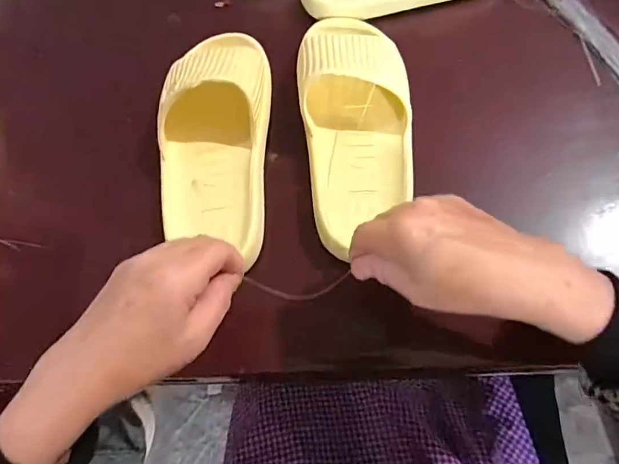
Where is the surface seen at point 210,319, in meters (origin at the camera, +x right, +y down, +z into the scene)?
(-0.063, 0.055, 0.296)

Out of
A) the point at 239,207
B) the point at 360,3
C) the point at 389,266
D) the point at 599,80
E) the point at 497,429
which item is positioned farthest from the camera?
the point at 497,429

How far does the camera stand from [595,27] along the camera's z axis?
460mm

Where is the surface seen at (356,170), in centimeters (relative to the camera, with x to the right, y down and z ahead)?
(4.3, -5.7, 41.2)

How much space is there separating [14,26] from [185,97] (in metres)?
0.292

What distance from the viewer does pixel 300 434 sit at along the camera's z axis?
0.582 m

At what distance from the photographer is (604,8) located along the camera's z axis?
471mm

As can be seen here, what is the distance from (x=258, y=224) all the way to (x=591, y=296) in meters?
0.250

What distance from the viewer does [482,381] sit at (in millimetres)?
598

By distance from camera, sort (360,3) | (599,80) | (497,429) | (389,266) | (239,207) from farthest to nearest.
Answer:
(497,429) → (360,3) → (599,80) → (239,207) → (389,266)

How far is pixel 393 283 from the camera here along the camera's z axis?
0.308 meters

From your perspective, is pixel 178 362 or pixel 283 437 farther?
pixel 283 437

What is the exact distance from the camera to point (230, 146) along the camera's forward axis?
41.6cm

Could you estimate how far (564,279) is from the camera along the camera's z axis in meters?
0.264

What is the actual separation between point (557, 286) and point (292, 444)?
1.380 ft

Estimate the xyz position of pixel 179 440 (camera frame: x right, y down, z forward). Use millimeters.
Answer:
(-294, 469, 1069)

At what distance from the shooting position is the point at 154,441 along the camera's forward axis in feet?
3.543

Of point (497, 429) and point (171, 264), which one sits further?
point (497, 429)

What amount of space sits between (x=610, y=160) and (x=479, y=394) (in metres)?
0.323

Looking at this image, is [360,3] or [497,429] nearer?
[360,3]

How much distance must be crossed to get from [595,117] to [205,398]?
3.314 ft

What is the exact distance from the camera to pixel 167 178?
16.50 inches
